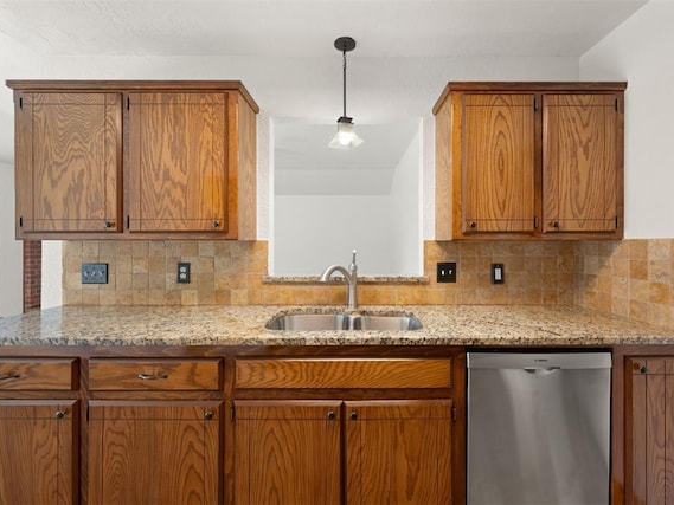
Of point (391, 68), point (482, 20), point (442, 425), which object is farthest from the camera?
point (391, 68)

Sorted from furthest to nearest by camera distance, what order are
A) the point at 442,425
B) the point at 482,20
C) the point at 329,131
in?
1. the point at 329,131
2. the point at 482,20
3. the point at 442,425

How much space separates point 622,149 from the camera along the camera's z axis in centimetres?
185

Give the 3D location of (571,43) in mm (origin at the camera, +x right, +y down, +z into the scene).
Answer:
(1243, -1110, 2100)

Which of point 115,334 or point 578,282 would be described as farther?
point 578,282

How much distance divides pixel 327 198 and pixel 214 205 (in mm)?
3359

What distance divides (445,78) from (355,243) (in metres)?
3.24

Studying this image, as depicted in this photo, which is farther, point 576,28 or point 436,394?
point 576,28

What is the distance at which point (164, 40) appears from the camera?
2.16m

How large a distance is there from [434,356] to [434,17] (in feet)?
5.11

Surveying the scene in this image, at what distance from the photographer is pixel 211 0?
1.82 metres

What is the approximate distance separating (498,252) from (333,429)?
1.35 m

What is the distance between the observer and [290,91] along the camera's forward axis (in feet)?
7.61

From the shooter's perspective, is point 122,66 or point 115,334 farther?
point 122,66

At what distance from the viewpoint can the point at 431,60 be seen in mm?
2292

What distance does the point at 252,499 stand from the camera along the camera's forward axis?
155 cm

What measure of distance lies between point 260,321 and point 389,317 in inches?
26.9

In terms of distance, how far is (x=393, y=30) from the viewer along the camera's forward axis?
202 cm

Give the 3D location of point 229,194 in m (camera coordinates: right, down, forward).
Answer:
(-0.51, -0.27, 1.94)

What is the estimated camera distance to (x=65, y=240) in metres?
2.12

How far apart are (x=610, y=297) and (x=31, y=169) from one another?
2.85 metres

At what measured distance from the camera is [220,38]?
83.6 inches

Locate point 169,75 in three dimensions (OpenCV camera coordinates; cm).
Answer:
(-94, -100, 233)
